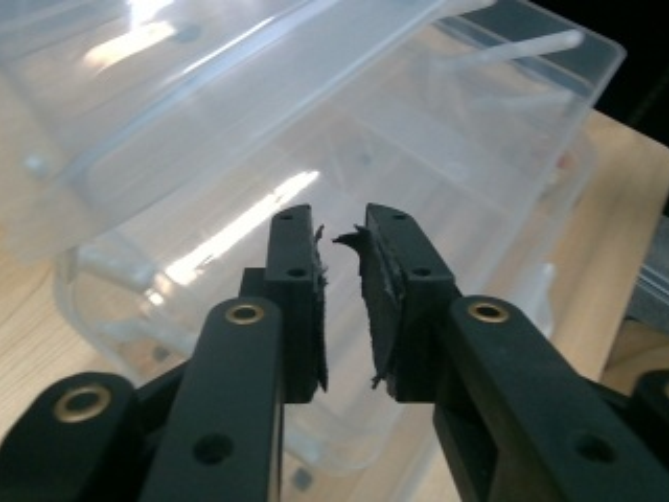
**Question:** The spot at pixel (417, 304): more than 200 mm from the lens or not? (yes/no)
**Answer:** No

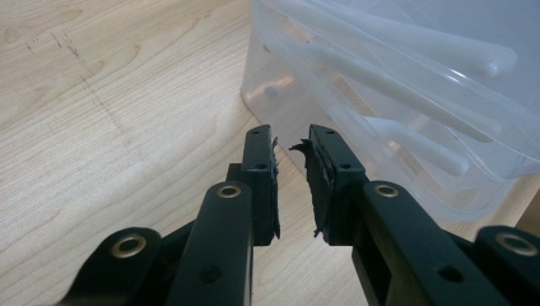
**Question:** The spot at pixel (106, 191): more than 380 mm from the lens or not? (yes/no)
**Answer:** No

